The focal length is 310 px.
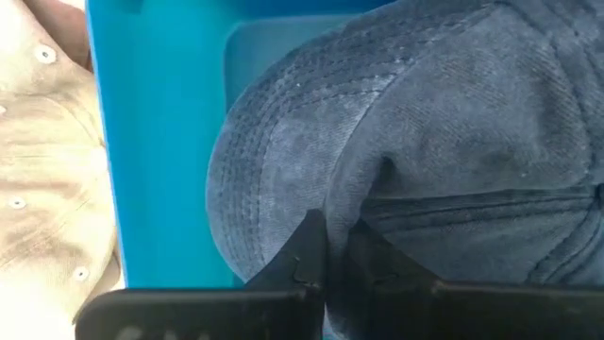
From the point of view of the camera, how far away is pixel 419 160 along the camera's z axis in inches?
3.72

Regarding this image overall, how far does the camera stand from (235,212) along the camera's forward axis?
4.66 inches

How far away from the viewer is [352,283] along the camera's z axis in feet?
0.249

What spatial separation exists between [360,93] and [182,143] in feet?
0.299

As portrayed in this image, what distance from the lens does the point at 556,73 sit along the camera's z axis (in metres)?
0.088

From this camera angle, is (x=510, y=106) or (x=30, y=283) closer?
(x=510, y=106)

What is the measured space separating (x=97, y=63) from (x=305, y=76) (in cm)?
7.1

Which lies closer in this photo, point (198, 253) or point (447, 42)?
point (447, 42)

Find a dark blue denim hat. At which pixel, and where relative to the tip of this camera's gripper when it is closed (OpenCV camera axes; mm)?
(426, 123), offset (27, -33, -18)

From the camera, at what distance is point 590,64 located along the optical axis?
86 mm

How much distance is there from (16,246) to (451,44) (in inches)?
10.38

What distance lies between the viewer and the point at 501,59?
88 mm

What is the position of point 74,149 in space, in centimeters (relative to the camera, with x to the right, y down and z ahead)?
(-14.8, -1.4, 19.8)

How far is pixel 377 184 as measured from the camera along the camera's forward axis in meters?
0.100

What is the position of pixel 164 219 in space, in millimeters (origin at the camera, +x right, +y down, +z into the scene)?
(-62, 22, 138)

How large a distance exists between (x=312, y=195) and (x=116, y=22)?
94 millimetres

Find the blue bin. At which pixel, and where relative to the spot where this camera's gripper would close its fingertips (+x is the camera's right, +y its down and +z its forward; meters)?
(161, 142), offset (-0.071, -0.031, 0.024)

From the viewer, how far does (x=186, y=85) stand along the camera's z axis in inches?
5.65
